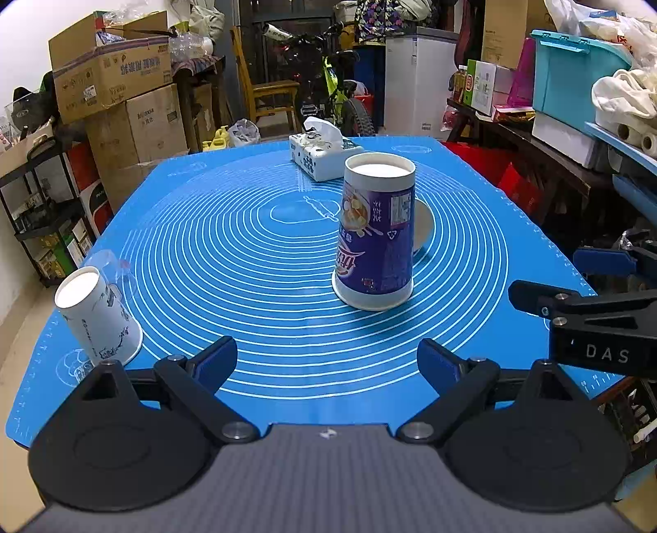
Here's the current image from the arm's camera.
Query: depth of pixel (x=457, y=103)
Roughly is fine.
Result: 1.14 meters
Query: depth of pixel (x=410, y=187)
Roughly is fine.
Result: 0.22 meters
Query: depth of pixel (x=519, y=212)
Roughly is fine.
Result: 0.41 meters
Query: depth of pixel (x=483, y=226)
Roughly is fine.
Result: 0.38 meters
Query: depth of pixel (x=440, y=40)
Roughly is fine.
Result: 1.13 meters
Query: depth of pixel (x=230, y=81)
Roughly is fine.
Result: 1.79 meters
